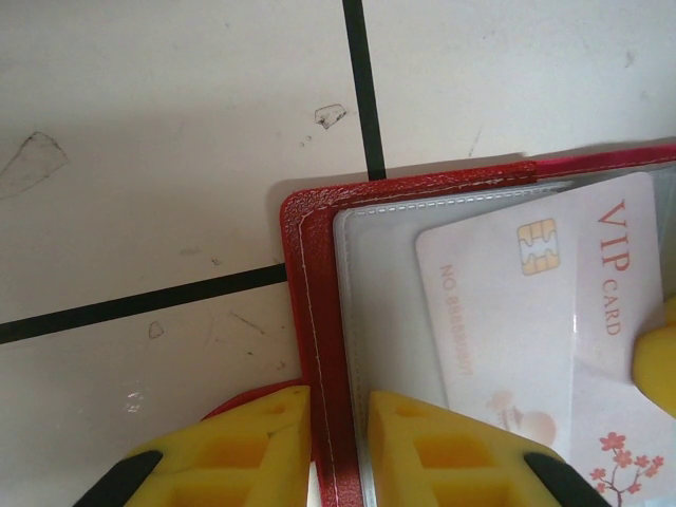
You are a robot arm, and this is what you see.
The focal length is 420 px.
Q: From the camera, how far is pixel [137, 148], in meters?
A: Approx. 0.078 meters
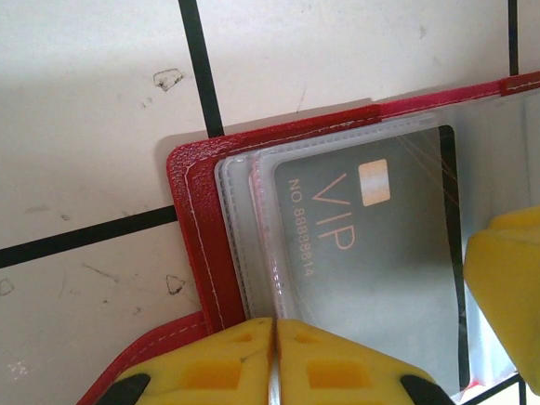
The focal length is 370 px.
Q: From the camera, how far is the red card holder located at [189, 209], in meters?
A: Approx. 0.084 meters
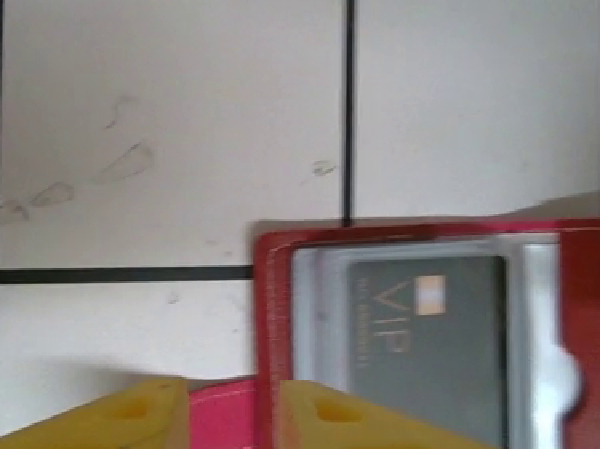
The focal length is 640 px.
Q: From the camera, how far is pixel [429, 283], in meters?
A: Approx. 0.192 meters
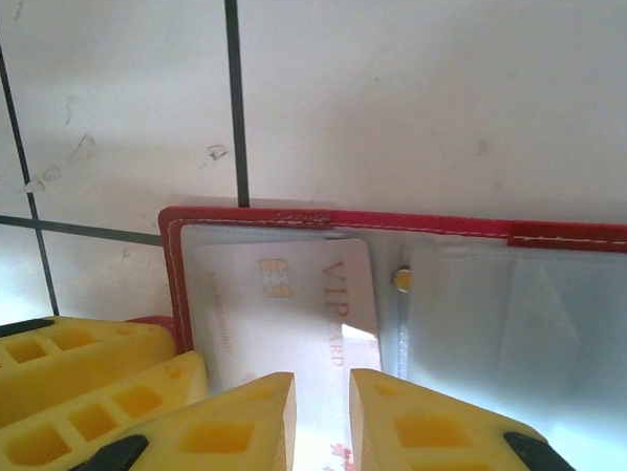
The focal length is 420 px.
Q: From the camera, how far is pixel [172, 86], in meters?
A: Approx. 0.121 meters
